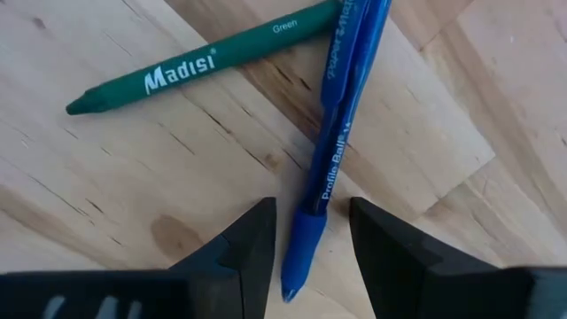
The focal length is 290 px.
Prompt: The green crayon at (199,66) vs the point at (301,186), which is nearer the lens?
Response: The green crayon at (199,66).

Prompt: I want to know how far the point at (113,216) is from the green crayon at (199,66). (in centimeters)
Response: About 6.6 cm.

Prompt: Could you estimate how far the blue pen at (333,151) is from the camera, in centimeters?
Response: About 9.3 cm.

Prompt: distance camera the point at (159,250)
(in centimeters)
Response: About 11.2 cm.

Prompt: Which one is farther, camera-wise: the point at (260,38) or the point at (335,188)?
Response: The point at (335,188).

